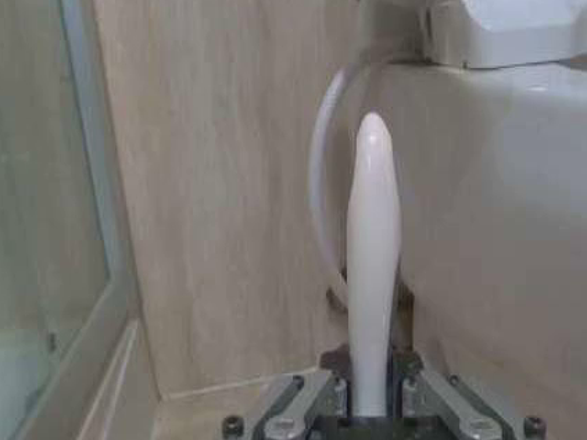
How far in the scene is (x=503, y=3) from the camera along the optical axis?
0.352m

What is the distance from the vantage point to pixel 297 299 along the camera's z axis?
0.797 m

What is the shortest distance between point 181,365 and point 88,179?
0.272 m

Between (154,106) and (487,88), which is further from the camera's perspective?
(154,106)

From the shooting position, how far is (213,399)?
814mm

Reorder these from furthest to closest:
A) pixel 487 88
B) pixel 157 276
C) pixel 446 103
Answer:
pixel 157 276 > pixel 446 103 > pixel 487 88

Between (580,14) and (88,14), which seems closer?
(580,14)

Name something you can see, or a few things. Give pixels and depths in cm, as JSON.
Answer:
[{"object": "brush", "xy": [372, 261], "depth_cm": 16.4}]

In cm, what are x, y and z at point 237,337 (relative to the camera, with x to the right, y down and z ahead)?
(-9.4, 15.3, 80.5)

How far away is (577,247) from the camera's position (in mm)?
230

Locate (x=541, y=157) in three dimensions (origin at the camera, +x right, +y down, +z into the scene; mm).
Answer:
(145, -28, 247)

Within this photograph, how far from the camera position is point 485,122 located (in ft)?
0.953

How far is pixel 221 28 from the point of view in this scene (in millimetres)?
711

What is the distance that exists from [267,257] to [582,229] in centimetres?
59.3

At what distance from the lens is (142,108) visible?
730mm

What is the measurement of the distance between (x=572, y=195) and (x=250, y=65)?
564 mm

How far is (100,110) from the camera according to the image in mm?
713

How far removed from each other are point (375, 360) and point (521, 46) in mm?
265
